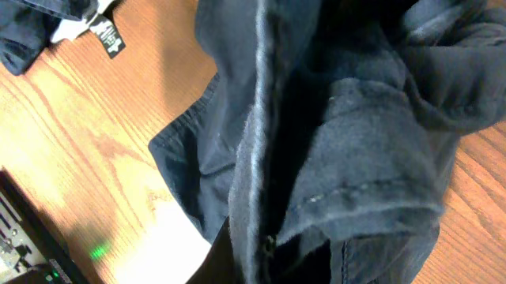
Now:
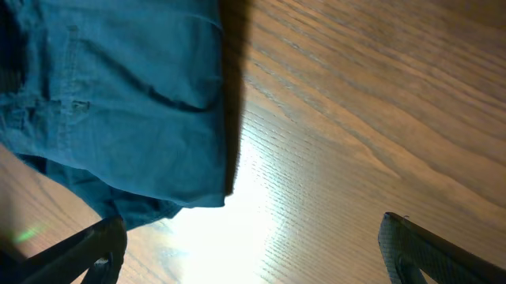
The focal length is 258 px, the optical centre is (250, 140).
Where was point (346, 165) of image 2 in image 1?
out of view
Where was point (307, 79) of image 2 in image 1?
out of view
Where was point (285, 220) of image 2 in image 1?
out of view
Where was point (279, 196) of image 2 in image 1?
out of view
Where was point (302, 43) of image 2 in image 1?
out of view
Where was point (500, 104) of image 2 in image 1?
out of view
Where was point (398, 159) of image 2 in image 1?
out of view
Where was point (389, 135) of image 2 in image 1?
out of view
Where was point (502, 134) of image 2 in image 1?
out of view
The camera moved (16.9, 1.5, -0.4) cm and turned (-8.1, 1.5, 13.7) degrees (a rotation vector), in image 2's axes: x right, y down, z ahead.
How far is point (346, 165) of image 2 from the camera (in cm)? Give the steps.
In image 1: out of view, so can't triangulate
Depth by eye ≈ 23.3 cm
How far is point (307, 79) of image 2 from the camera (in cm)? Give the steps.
In image 1: out of view, so can't triangulate
Depth by eye ≈ 22.4 cm
